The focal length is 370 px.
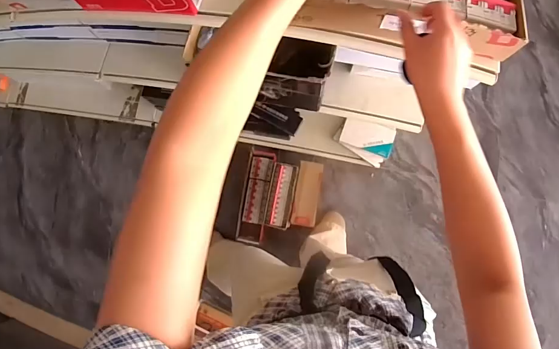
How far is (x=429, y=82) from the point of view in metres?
0.359

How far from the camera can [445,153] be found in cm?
36.1

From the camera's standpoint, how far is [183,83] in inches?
12.33

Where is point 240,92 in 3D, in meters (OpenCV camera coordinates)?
(-0.037, -0.075, 0.333)

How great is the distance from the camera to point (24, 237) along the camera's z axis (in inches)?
57.76

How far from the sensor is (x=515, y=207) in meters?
1.376

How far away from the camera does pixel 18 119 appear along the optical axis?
154.2 cm

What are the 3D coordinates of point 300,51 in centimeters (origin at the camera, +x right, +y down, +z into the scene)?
(4.3, -27.6, 80.3)

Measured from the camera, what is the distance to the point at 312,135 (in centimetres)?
127.8

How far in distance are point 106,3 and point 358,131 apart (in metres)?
0.970

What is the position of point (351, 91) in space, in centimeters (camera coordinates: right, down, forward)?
(17.6, -20.8, 89.0)

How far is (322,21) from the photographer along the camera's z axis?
1.551ft

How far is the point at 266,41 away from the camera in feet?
1.145

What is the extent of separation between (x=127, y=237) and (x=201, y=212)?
2.55 inches
